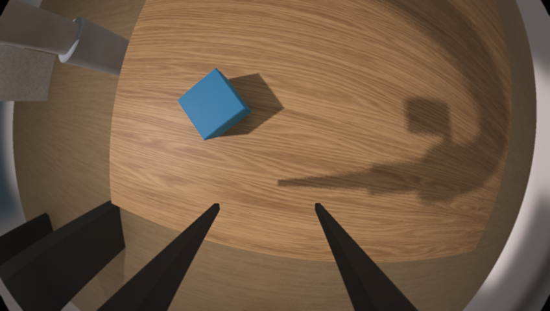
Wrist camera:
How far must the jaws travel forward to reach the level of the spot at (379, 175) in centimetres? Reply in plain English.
Roughly 6.4 centimetres.
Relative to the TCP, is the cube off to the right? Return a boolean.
False
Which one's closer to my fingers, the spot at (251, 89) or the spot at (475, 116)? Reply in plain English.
It's the spot at (251, 89) that's closer.
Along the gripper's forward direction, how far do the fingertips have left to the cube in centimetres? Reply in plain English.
Roughly 1.9 centimetres.
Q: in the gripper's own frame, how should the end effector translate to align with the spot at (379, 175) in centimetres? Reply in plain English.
13.1 centimetres right and 0.5 centimetres up, then it's aligned.
